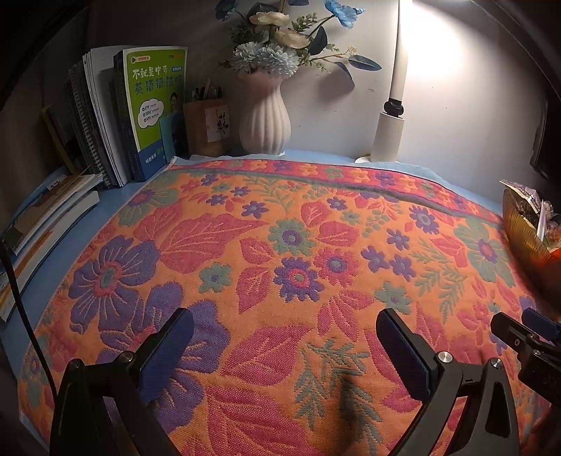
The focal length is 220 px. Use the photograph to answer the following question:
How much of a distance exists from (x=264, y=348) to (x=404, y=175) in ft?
0.991

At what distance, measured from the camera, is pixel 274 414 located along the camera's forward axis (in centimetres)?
9.8

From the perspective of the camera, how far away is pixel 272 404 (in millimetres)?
102

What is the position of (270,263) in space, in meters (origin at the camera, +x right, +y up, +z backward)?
(-0.010, -0.013, -0.183)

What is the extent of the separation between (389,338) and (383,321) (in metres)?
0.011

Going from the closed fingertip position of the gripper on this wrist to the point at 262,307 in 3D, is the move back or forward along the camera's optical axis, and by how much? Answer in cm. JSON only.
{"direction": "forward", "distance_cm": 2.1}

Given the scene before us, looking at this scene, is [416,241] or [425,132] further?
[425,132]

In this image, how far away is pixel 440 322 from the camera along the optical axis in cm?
13.8

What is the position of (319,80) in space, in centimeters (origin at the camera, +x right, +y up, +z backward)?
(7.3, 32.2, -31.9)

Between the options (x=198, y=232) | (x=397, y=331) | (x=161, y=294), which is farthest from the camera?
(x=198, y=232)

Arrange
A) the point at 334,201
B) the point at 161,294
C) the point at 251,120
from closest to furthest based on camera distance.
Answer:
1. the point at 161,294
2. the point at 334,201
3. the point at 251,120

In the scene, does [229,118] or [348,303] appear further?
[229,118]

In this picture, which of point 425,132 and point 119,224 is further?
point 425,132

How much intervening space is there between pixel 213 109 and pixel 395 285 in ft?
1.322

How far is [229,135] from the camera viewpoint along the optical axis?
0.389 metres

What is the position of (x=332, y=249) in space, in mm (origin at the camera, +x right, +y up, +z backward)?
(47, -1, -197)

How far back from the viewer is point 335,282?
17.0 cm

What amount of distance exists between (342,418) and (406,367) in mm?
57

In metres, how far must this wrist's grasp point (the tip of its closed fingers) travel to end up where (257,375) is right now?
0.048

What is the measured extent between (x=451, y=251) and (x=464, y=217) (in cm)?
11.4

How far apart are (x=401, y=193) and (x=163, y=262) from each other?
1.001ft

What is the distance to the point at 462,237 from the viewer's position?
8.69 inches

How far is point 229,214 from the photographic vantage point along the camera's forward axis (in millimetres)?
228

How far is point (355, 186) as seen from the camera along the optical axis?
10.85 inches

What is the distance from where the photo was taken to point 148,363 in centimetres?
6.1

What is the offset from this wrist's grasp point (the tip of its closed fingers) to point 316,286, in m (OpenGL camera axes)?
(0.027, 0.005, -0.036)

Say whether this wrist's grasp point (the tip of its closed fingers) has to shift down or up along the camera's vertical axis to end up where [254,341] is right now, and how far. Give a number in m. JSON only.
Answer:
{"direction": "down", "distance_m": 0.027}
